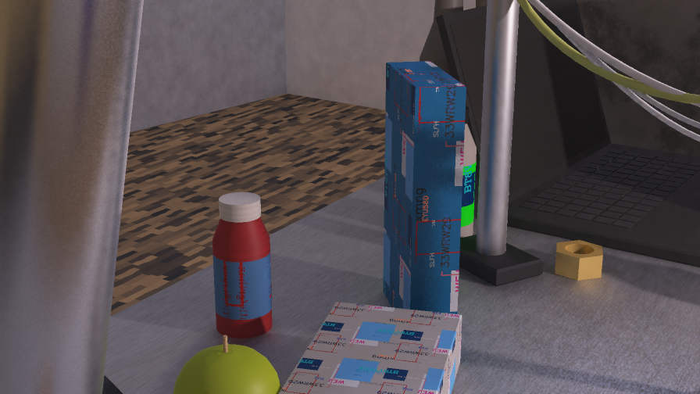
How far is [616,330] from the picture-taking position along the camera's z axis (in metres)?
0.712

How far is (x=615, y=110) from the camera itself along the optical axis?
1198 millimetres

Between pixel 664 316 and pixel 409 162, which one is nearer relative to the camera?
pixel 409 162

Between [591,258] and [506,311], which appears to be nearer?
[506,311]

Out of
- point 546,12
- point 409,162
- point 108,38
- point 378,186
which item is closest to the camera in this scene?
point 108,38

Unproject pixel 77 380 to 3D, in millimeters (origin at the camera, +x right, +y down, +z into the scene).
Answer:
(-90, 61, 316)

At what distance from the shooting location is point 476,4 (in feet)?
4.120

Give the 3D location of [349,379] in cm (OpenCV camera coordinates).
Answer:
(0.0, 10.8, 56.5)

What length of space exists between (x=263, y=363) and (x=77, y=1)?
1.063ft

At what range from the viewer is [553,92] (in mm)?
1074

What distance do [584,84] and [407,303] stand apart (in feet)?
1.833

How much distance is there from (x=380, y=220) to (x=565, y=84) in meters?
0.311

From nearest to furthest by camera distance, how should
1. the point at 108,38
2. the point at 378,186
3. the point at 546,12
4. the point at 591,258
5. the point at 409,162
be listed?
the point at 108,38, the point at 409,162, the point at 546,12, the point at 591,258, the point at 378,186

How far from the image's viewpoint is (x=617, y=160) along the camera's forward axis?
1.104m

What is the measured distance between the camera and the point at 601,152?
114.3cm

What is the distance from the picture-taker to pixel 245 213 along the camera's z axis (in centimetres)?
67.6

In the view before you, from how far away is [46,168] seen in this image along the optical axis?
283 millimetres

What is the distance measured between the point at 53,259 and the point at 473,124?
0.670 m

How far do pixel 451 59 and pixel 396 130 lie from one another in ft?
0.797

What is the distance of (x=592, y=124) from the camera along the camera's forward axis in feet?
3.762

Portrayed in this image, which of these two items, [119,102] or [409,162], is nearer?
[119,102]

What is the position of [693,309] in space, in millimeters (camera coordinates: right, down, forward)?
(269, 89, 746)

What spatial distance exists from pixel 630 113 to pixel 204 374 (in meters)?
0.808
